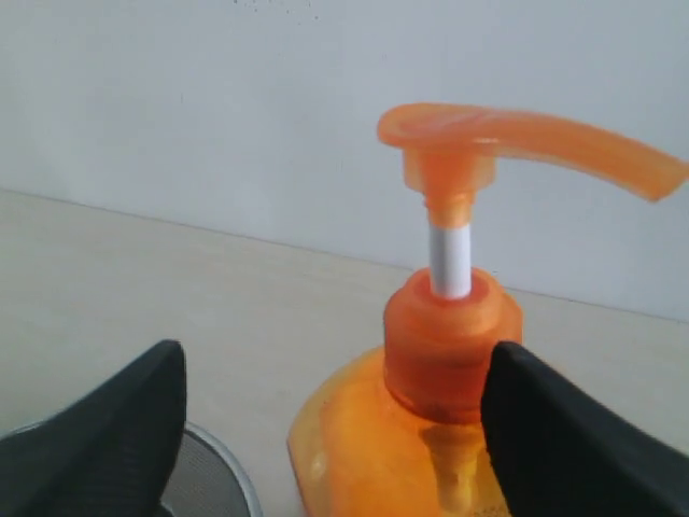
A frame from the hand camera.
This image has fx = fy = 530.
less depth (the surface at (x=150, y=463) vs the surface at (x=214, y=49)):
The surface at (x=150, y=463).
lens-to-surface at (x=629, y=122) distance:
409 millimetres.
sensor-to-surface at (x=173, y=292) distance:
576 millimetres.
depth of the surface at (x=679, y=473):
70 millimetres.
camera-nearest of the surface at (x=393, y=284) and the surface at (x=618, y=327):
The surface at (x=618, y=327).
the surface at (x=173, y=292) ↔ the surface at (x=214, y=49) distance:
258 millimetres.
